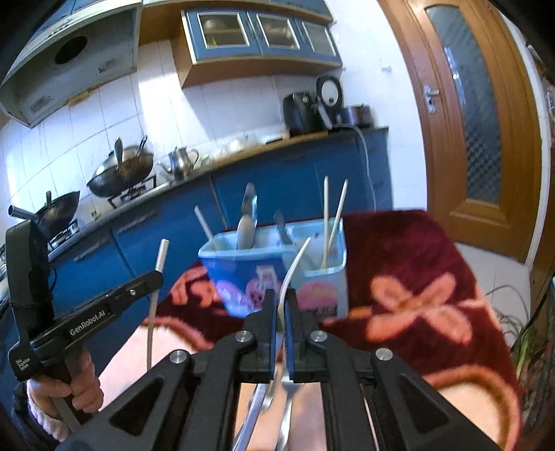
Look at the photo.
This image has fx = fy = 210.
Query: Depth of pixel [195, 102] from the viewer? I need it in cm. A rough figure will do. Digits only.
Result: 97
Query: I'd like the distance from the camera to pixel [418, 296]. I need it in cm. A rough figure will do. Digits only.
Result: 25
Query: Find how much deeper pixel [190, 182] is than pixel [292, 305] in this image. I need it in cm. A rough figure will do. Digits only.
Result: 53
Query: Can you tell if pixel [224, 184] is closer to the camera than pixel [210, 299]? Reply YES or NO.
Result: NO
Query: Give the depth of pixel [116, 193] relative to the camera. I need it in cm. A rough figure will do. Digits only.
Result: 64
